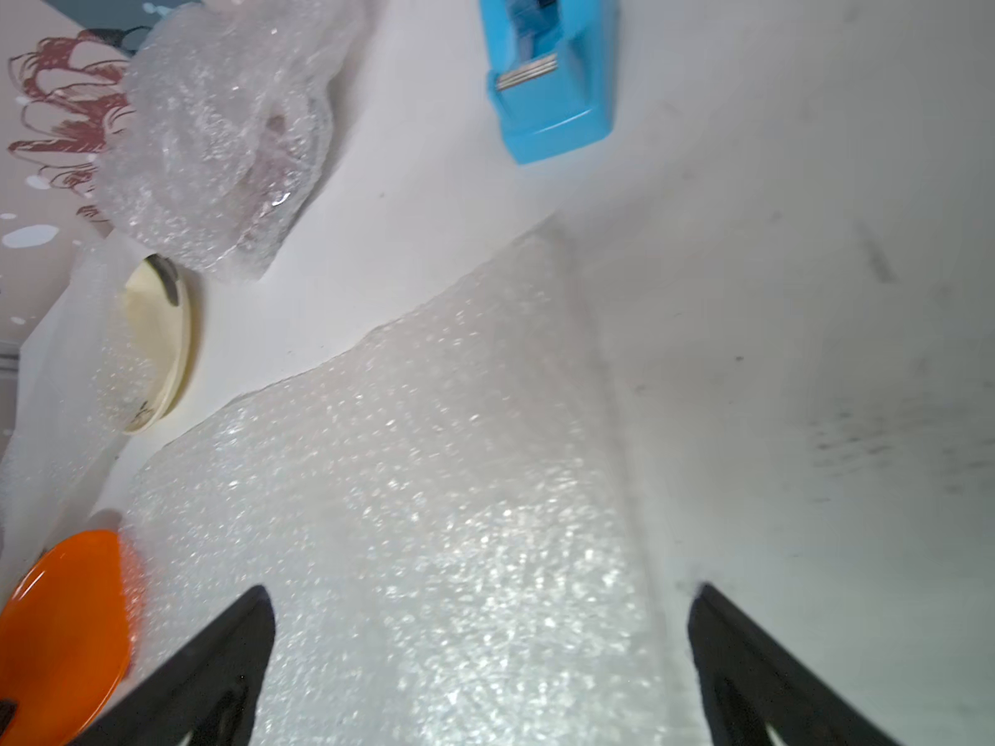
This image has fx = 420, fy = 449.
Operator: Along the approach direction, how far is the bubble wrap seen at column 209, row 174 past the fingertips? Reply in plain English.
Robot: To be level with the bubble wrap seen at column 209, row 174, the gripper must still advance 22.2 centimetres.
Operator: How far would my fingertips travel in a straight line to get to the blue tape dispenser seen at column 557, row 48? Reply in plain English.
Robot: The straight-line distance between the gripper tips and the blue tape dispenser seen at column 557, row 48 is 18.0 centimetres.
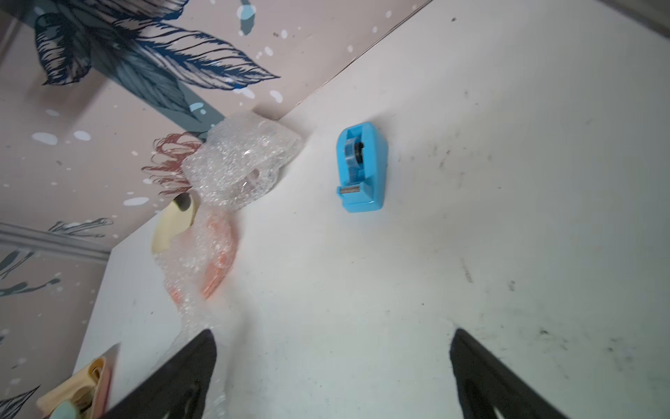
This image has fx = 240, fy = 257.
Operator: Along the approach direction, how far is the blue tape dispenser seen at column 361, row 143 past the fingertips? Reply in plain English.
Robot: To be level with the blue tape dispenser seen at column 361, row 143, the gripper must still advance 22.9 centimetres.
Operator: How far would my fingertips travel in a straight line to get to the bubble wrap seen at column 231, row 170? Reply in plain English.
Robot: The straight-line distance between the gripper tips and the bubble wrap seen at column 231, row 170 is 34.7 centimetres.
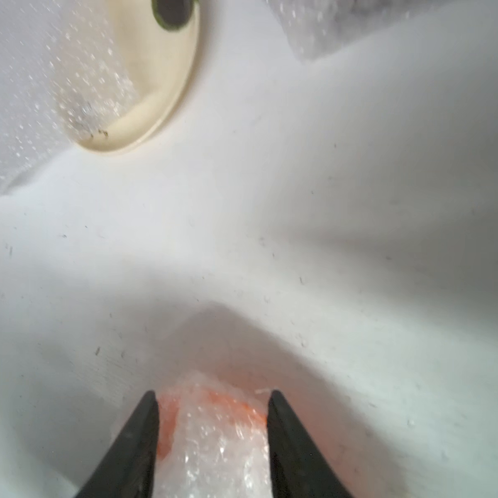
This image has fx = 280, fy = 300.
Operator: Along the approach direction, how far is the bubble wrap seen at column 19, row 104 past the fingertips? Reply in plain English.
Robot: To be level with the bubble wrap seen at column 19, row 104, the gripper must still advance 23.7 centimetres.
